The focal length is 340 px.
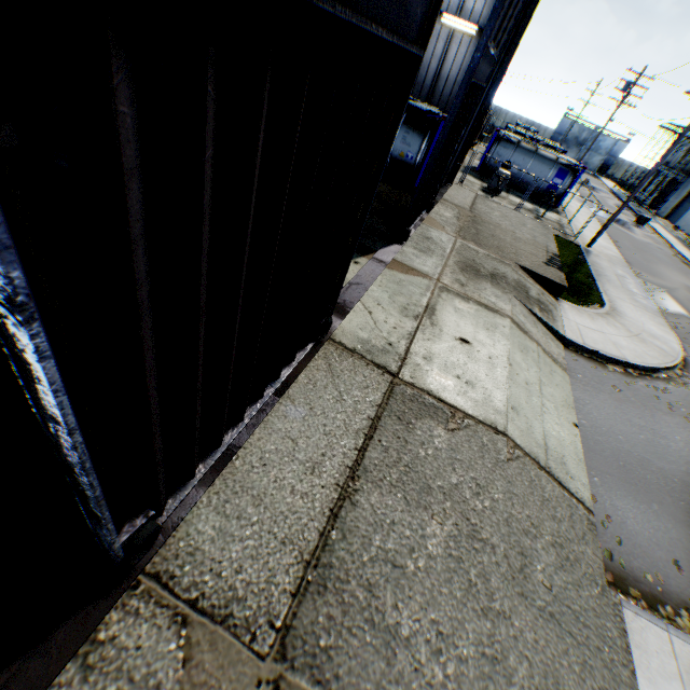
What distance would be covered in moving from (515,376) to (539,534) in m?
3.50

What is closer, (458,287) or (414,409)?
(414,409)

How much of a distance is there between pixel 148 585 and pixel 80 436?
94.1 inches

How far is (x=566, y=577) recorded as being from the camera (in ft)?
16.1

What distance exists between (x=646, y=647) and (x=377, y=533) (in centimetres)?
422

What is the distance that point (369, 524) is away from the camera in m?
4.35

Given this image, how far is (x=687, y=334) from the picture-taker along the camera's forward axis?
49.9 feet

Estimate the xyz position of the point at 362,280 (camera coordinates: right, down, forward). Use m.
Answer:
(0.44, -1.59, 8.57)

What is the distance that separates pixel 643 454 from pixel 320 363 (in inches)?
318

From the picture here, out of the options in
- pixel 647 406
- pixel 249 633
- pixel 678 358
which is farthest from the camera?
pixel 678 358

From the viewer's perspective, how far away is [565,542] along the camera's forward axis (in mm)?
5488

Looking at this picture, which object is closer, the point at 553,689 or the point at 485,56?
the point at 553,689

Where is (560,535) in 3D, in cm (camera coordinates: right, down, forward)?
(344, 304, 552)

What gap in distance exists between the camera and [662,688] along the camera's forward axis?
4469 mm

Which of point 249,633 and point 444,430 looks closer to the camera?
point 249,633

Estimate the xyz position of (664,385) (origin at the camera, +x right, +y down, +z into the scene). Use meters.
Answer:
(10.25, 1.30, 11.06)

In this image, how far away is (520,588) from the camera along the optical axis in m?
4.41

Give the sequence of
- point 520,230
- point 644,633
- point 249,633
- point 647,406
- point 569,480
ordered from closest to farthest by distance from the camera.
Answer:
point 249,633
point 644,633
point 569,480
point 647,406
point 520,230

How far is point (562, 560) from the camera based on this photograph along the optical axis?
507 cm

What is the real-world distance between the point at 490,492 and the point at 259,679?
3.75 m

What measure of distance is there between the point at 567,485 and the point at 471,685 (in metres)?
4.23

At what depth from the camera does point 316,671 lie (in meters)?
3.22

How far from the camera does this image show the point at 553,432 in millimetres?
7324
